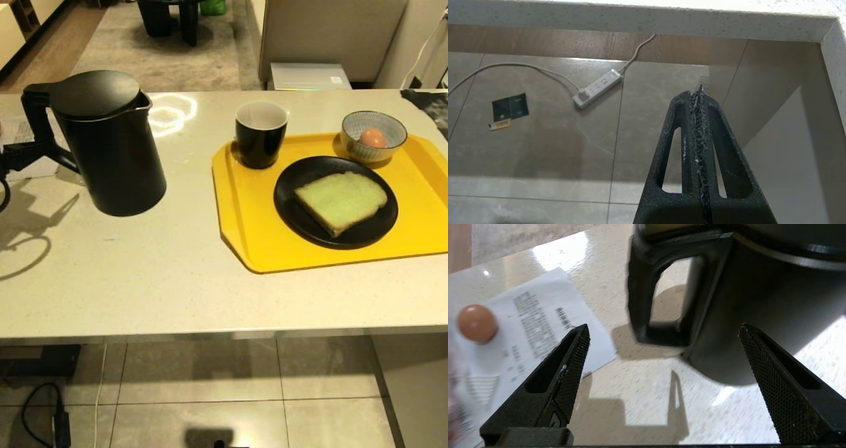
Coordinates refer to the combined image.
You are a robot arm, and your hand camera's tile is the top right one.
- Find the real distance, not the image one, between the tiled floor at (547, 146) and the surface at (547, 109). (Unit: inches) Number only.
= 6.1
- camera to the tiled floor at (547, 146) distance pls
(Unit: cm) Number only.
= 114.2
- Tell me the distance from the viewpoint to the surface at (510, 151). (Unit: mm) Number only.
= 1130
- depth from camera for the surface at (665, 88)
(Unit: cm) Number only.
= 127.5
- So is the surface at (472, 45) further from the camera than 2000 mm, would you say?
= no
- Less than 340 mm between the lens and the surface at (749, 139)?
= no
